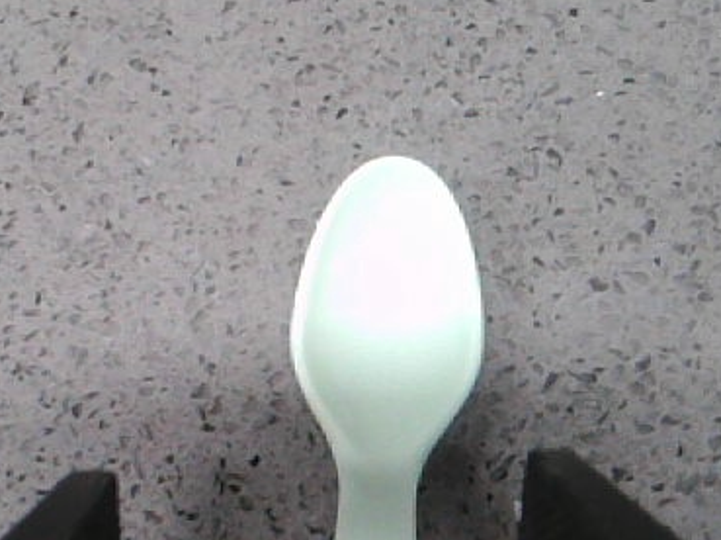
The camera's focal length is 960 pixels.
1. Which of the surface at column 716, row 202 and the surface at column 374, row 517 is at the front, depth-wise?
surface at column 374, row 517
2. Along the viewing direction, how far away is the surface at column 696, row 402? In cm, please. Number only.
16.5
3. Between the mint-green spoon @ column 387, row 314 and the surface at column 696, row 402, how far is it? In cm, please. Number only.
5.4
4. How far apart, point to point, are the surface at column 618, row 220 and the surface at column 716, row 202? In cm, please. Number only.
1.9
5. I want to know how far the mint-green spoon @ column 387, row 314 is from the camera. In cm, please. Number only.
15.8
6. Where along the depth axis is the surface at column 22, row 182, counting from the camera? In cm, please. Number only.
18.2
